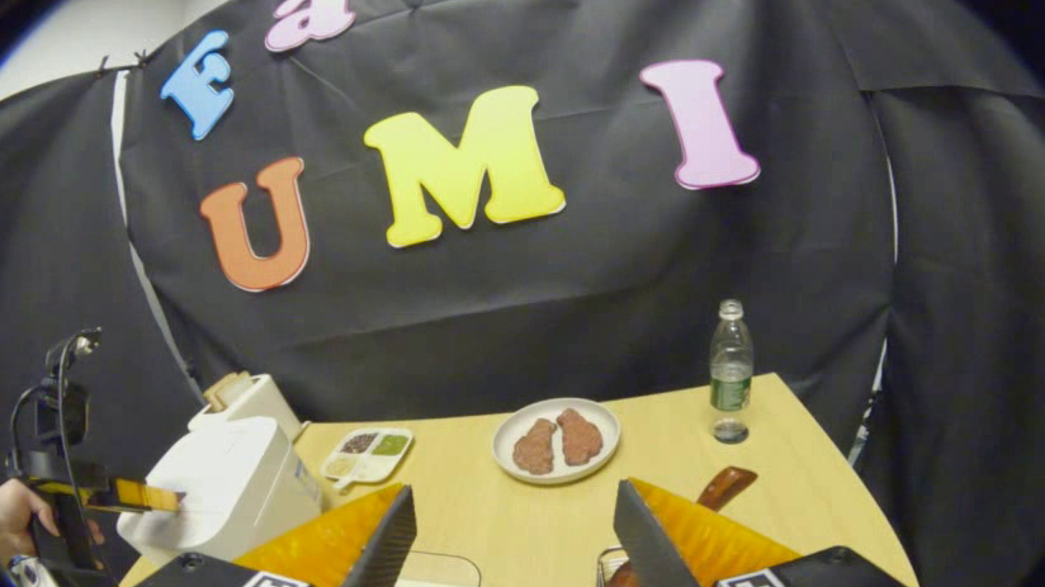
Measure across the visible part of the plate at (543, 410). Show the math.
Actual span ≈ 20.7 cm
Edges: (492, 441), (618, 441)
Apparent span = 618 − 492 = 126 px
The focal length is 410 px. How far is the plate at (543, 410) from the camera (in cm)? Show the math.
Depth = focal length × actual span / apparent span = 410 × 20.7 / 126 = 67.4 cm
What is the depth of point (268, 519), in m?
0.385
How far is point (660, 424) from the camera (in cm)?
62.1
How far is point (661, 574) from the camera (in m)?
0.085
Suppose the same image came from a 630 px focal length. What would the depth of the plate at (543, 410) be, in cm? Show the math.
Depth = focal length × actual span / apparent span = 630 × 20.7 / 126 = 103.5 cm
